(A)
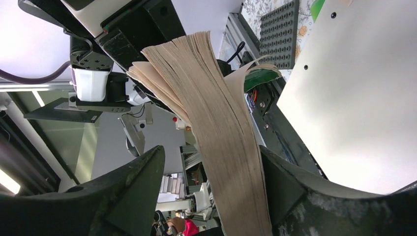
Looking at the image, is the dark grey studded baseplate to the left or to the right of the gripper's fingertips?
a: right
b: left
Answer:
a: right
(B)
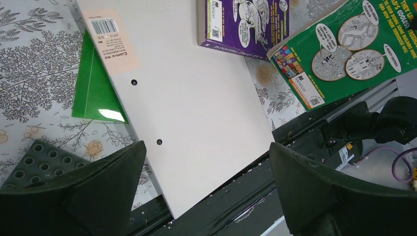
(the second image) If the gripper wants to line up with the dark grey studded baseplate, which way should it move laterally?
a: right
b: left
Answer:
b: left
